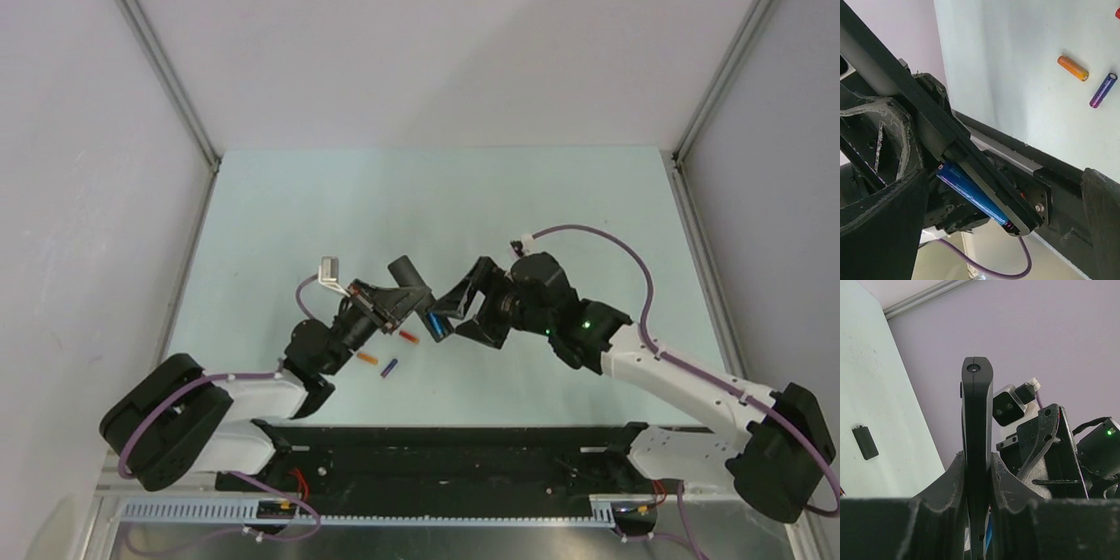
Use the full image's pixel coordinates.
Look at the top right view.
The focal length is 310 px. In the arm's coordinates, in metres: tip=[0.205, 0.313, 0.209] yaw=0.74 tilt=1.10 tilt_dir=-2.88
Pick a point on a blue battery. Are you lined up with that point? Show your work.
Blue battery: at (972, 193)
Where the gripper would land, going straight down: (1004, 174)
Error right in the picture ≈ -0.008 m
Error up in the picture ≈ -0.010 m
Picture right, in the arm's axes = (cos(yaw), sin(yaw)) = (cos(0.74), sin(0.74)) = (0.738, 0.674)
Picture up, in the arm's axes = (-sin(yaw), cos(yaw)) = (-0.674, 0.738)
Move = error right × picture right + error up × picture up = -0.008 × (0.738, 0.674) + (-0.010) × (-0.674, 0.738) = (0.001, -0.013) m
Target = tip + move = (0.205, 0.313) + (0.001, -0.013) = (0.206, 0.300) m
Distance to move = √(0.001² + (-0.013)²) = 0.013 m
Lined up (within 0.02 m)? 0.013 < 0.02, so yes
